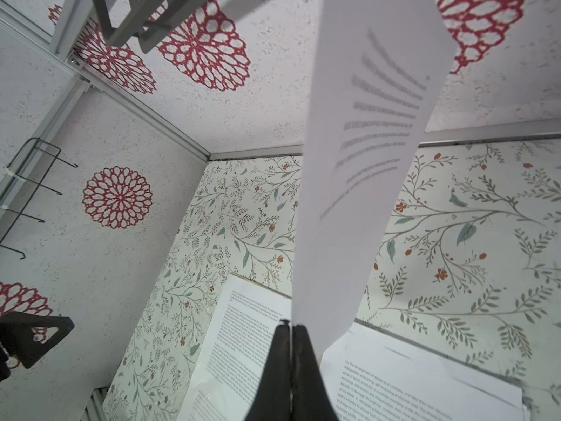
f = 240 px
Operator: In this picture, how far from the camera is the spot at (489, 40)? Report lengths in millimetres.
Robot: The distance from the camera to the spot at (489, 40) is 260 mm.
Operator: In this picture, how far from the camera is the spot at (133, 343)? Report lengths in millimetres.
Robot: The distance from the camera to the spot at (133, 343) is 683 mm.
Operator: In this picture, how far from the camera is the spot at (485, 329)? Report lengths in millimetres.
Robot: The distance from the camera to the spot at (485, 329) is 258 mm.
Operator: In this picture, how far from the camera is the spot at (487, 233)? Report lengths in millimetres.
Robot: The distance from the camera to the spot at (487, 233) is 287 mm.
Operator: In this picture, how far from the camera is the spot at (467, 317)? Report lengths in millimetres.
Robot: The distance from the camera to the spot at (467, 317) is 271 mm.
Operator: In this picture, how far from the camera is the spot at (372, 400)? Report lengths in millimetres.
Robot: The distance from the camera to the spot at (372, 400) is 298 mm.
